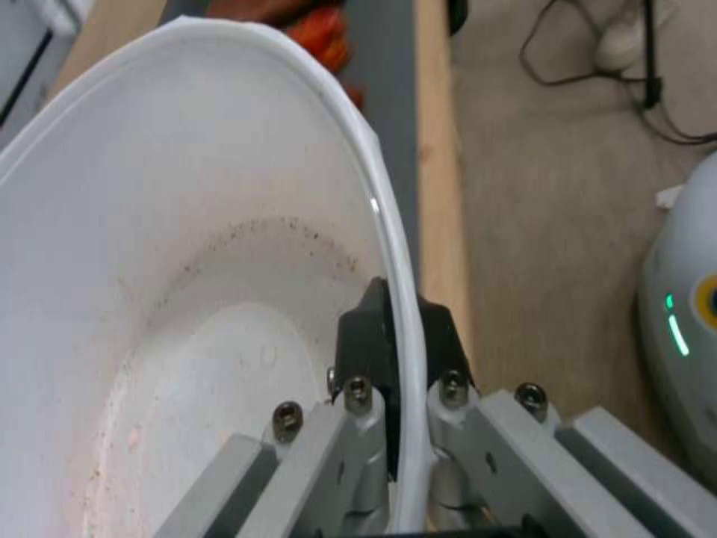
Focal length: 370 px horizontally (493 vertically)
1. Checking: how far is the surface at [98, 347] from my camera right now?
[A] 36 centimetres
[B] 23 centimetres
B
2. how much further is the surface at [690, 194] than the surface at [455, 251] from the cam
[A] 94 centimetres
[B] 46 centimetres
B
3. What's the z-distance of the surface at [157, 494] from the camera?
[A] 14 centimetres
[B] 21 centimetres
B
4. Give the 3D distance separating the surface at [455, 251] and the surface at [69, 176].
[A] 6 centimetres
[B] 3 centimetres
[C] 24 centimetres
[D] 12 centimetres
C
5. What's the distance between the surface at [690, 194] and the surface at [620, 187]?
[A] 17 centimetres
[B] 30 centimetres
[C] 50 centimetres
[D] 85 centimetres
B
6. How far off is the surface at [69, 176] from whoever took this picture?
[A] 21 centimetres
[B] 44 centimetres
A
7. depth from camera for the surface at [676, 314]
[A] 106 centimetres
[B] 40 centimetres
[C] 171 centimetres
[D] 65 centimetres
D
